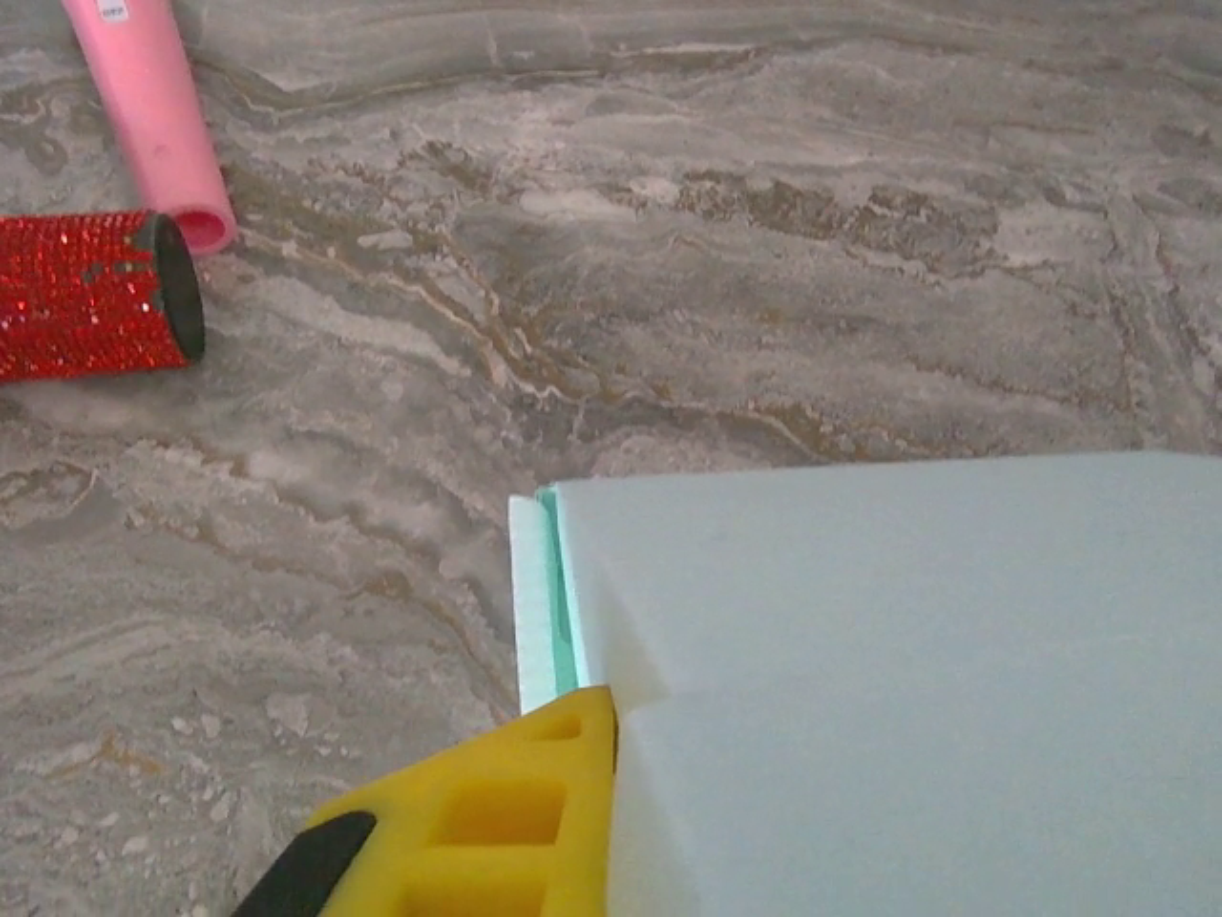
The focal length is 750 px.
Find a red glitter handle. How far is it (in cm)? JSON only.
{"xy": [100, 287], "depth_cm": 17.0}
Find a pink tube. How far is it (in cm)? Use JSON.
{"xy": [128, 37], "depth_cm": 22.4}
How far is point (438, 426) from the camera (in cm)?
20.2
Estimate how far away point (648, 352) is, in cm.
22.4
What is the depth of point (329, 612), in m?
0.172
